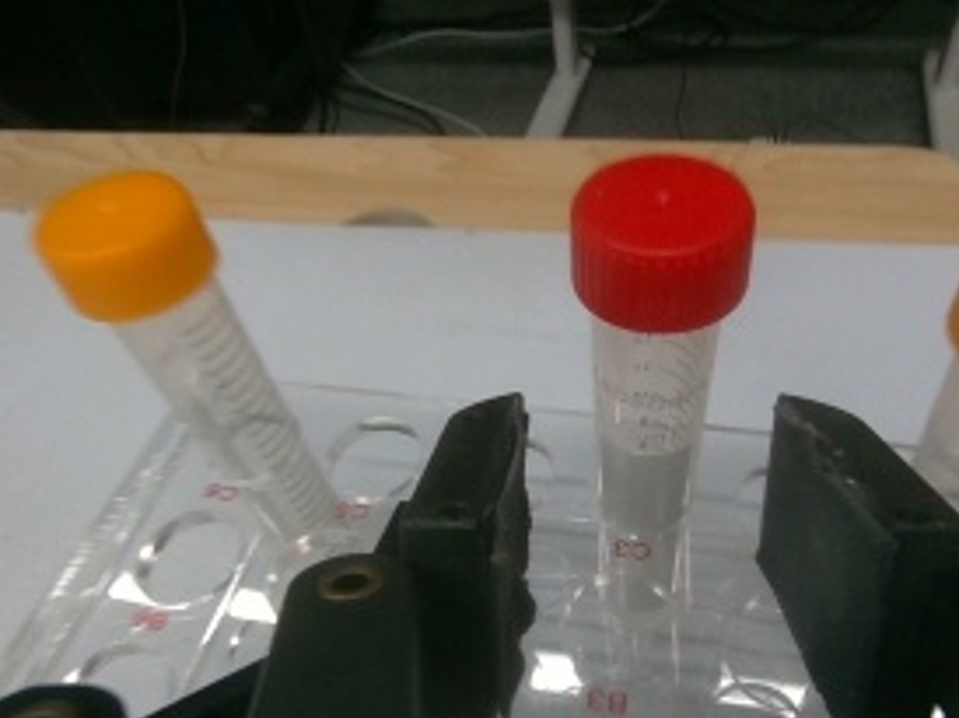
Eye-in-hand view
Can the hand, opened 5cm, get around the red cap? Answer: Yes.
